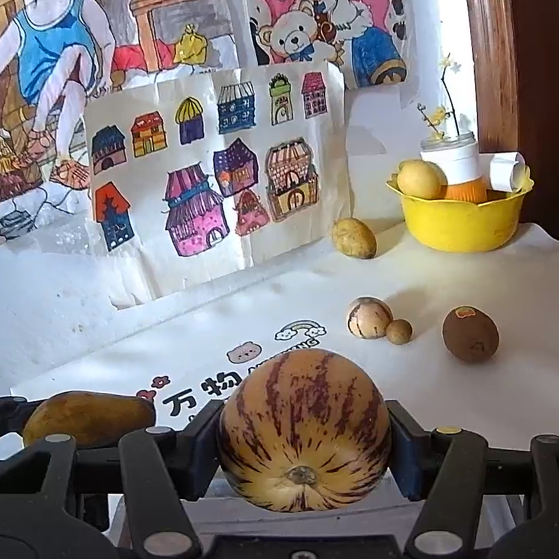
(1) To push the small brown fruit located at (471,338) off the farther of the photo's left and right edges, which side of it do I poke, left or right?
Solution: Right
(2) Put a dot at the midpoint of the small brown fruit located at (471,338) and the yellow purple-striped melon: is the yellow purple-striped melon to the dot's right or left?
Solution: Left
